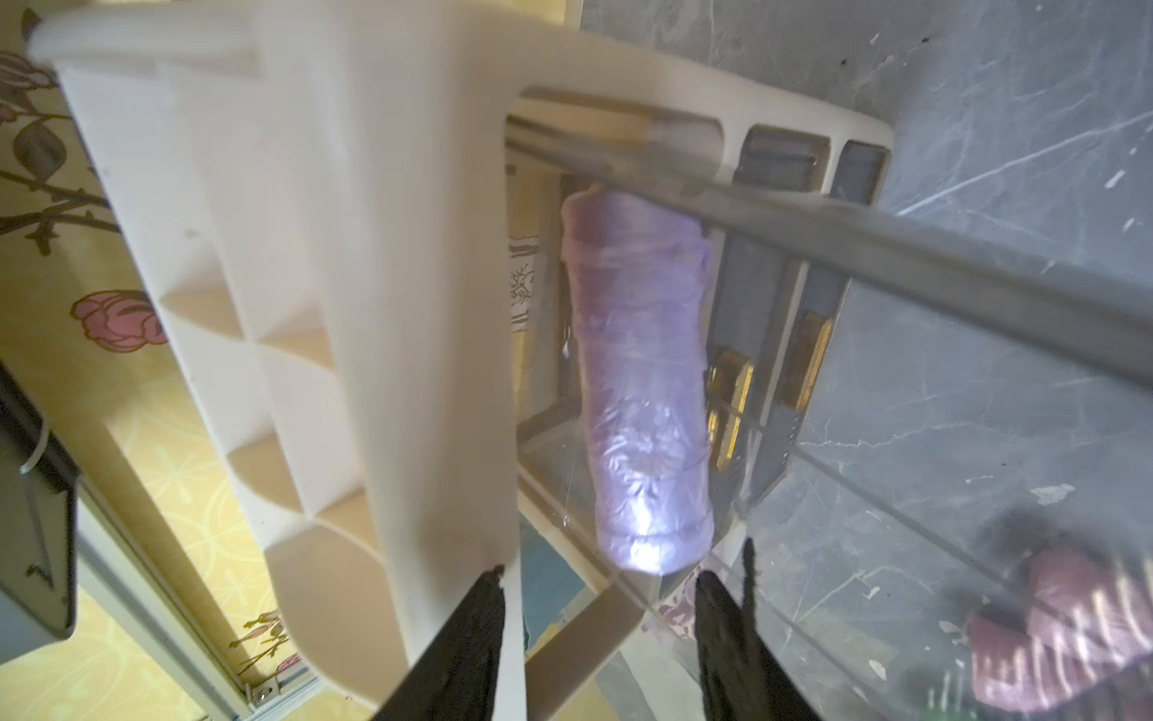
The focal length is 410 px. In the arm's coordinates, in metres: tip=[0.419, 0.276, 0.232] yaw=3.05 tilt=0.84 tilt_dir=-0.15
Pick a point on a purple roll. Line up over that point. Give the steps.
Purple roll: at (634, 251)
Spot straight below the gripper: (674, 525)
Gap right in the picture ≈ -0.015 m
Gap up in the picture ≈ 0.069 m
Picture right, in the arm's axes = (cos(yaw), sin(yaw)) = (cos(3.05), sin(3.05)) = (-0.996, 0.091)
Picture up, in the arm's axes = (-sin(yaw), cos(yaw)) = (-0.091, -0.996)
Move = gap right × picture right + gap up × picture up = -0.015 × (-0.996, 0.091) + 0.069 × (-0.091, -0.996) = (0.009, -0.070) m
Target = tip + move = (0.419, 0.276) + (0.009, -0.070) = (0.428, 0.206) m
Length of the move = √(0.009² + (-0.070)²) = 0.071 m
Lined up already (within 0.02 m)? 0.071 ≥ 0.02, so no
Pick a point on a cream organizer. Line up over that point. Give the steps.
Cream organizer: at (310, 234)
Spot straight below the gripper: (674, 525)
Gap right in the picture ≈ -0.024 m
Gap up in the picture ≈ 0.077 m
Picture right, in the arm's axes = (cos(yaw), sin(yaw)) = (cos(3.05), sin(3.05)) = (-0.996, 0.091)
Picture up, in the arm's axes = (-sin(yaw), cos(yaw)) = (-0.091, -0.996)
Move = gap right × picture right + gap up × picture up = -0.024 × (-0.996, 0.091) + 0.077 × (-0.091, -0.996) = (0.017, -0.079) m
Target = tip + move = (0.419, 0.276) + (0.017, -0.079) = (0.436, 0.197) m
Length of the move = √(0.017² + (-0.079)²) = 0.081 m
Lined up already (within 0.02 m)? 0.081 ≥ 0.02, so no
